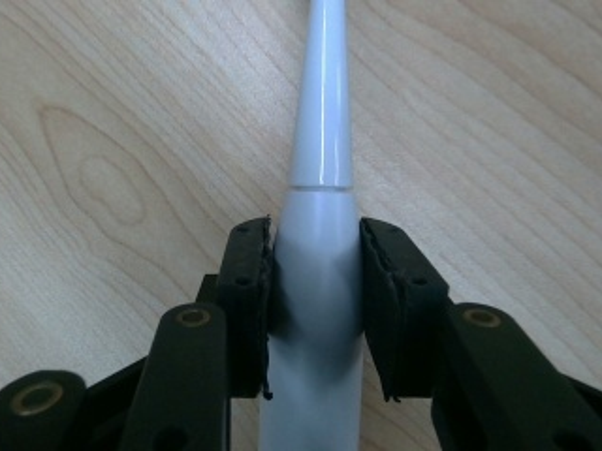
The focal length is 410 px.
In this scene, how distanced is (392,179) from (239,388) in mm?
71

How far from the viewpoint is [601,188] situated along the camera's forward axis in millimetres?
119

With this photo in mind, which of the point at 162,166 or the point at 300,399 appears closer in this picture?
the point at 300,399

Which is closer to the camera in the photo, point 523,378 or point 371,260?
point 523,378

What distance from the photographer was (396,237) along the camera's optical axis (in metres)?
0.088

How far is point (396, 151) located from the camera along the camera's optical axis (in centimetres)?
11.8

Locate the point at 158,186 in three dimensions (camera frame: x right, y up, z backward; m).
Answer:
(-0.042, 0.011, -0.118)

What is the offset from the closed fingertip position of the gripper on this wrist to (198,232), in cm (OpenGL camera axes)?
(-3.3, 0.4, -0.6)

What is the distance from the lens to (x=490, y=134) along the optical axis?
0.388 ft

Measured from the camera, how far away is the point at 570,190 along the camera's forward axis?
0.119 meters

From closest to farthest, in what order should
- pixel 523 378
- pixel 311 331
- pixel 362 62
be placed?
1. pixel 523 378
2. pixel 311 331
3. pixel 362 62

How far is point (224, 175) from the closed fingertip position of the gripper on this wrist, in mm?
33

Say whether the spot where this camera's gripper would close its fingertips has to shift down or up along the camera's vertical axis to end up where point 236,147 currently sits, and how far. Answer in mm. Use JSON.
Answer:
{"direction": "up", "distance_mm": 29}

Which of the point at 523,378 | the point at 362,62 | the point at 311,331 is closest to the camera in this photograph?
the point at 523,378

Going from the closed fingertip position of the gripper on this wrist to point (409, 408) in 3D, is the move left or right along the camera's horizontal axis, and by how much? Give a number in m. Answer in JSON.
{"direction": "right", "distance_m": 0.028}

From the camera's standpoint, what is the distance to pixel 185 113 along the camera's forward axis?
118 millimetres

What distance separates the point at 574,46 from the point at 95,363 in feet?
0.544

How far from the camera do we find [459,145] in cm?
11.8

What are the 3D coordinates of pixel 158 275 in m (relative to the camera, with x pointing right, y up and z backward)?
(-0.042, -0.015, -0.118)

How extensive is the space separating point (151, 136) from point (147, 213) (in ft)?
0.075

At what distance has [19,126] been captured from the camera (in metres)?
0.118

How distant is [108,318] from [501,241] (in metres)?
0.116

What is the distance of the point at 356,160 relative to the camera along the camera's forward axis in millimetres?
118

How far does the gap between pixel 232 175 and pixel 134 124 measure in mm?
33

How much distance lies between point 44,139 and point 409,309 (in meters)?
0.114

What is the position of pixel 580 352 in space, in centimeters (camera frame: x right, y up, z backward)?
(7.9, -3.6, -11.9)
